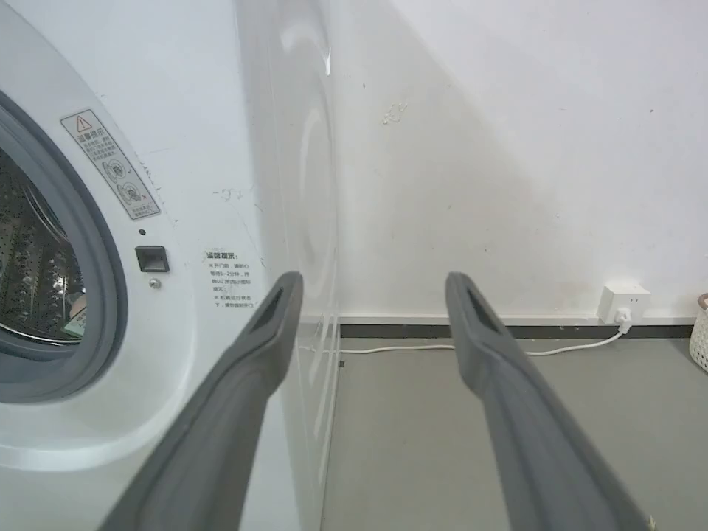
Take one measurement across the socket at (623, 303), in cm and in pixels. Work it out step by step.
Physical size ~ 11.2 cm
Edge pixels: (600, 303), (649, 303)
Apparent size = 649 - 600 = 49 px
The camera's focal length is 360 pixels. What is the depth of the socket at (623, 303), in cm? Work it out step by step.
Depth = focal length * physical size / apparent size = 360 * 11.2 / 49 = 82.3 cm
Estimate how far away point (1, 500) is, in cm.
40.8
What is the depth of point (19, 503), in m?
0.408
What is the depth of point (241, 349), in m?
0.079
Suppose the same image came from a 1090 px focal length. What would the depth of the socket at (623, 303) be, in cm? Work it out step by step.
Depth = focal length * physical size / apparent size = 1090 * 11.2 / 49 = 249.1 cm
